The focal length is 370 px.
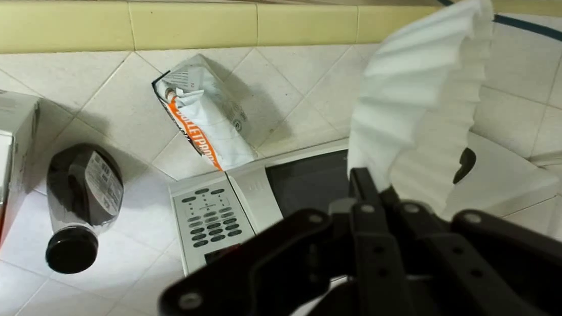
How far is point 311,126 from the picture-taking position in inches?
23.42

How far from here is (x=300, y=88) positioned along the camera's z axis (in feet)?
1.840

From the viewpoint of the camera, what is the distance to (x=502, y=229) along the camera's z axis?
111mm

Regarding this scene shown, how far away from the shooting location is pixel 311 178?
20.35 inches

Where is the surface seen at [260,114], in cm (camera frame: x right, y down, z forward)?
(-3.0, -6.6, 55.6)

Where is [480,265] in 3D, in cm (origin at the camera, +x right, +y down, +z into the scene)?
(4.9, 2.6, 9.0)

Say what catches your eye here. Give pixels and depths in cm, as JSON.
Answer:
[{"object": "dark bottle", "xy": [84, 189], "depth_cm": 40.4}, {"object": "box", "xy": [1, 163], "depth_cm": 34.4}]

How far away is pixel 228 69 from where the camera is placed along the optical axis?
51.2 centimetres

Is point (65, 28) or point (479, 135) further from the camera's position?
point (479, 135)

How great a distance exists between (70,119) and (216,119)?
226 mm

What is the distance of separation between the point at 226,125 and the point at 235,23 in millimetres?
187

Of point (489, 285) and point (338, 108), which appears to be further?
point (338, 108)

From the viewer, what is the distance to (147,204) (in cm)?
55.3

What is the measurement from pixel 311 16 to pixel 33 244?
49.1 centimetres

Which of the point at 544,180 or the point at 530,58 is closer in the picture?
the point at 544,180

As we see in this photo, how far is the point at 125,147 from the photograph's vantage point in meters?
0.507

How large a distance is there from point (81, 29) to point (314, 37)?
0.294 metres

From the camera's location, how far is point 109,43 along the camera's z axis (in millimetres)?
448
